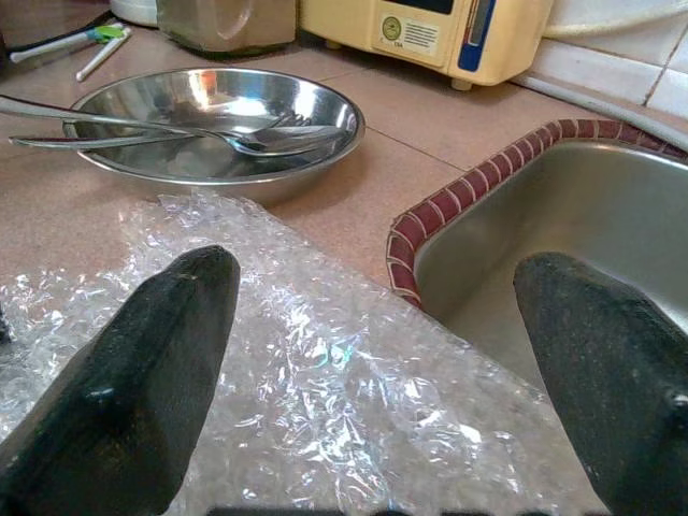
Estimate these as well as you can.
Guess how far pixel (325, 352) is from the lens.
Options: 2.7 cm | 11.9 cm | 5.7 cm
11.9 cm
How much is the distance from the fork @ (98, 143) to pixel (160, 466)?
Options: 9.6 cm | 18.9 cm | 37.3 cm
18.9 cm
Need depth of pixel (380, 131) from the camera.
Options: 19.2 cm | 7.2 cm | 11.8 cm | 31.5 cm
31.5 cm
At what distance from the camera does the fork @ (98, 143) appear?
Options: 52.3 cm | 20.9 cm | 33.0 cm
20.9 cm
